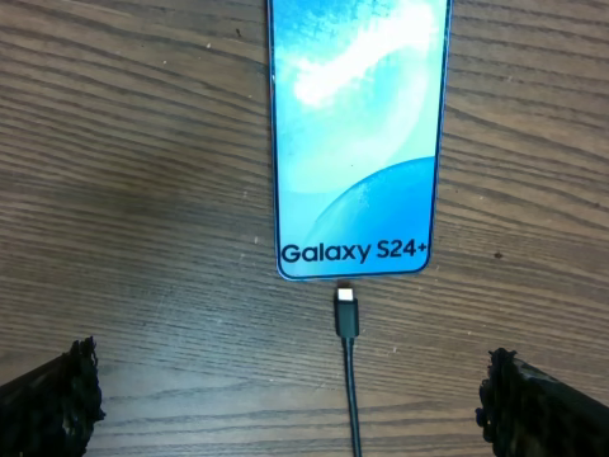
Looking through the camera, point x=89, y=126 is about 17.5 centimeters away.
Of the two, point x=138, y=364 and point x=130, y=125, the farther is point x=138, y=364.
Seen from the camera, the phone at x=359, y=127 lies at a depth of 18.1 centimeters.
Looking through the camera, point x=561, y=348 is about 24.0 centimeters away.
